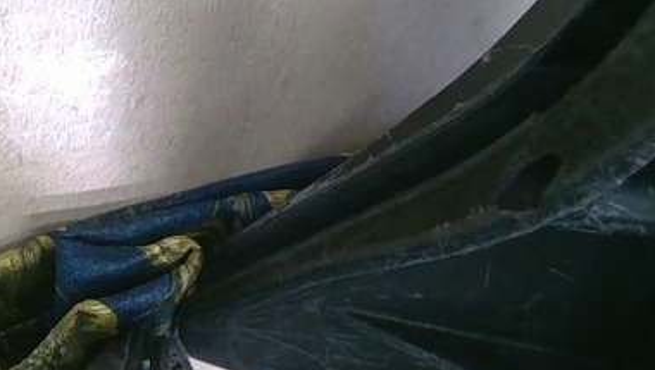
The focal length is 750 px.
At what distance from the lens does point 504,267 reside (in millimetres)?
114

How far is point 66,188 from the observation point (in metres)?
0.135

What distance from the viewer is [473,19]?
182 millimetres

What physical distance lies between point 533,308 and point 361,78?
7.0 centimetres

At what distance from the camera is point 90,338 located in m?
0.122

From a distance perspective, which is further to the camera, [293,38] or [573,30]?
[293,38]

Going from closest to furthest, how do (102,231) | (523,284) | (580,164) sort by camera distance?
(580,164) → (523,284) → (102,231)

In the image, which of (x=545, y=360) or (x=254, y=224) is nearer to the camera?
(x=545, y=360)

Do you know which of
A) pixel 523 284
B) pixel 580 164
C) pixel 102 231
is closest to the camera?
pixel 580 164

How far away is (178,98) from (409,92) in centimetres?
6.1

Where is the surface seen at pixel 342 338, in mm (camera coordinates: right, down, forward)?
(2, 26, 130)

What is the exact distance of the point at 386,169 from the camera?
0.131m

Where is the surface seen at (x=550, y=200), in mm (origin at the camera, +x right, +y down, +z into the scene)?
(26, 2, 95)

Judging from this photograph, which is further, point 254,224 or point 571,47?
point 254,224

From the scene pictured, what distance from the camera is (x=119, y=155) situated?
0.139 metres

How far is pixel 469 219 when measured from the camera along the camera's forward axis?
0.103 meters

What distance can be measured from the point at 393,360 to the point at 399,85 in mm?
70

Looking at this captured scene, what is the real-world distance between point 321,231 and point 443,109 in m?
0.030

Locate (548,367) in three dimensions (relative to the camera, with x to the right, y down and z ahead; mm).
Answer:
(33, 28, 119)

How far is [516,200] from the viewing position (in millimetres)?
100

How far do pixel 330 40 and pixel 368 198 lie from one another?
0.136 ft

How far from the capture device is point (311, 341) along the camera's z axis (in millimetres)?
133

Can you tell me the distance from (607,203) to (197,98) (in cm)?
7.9
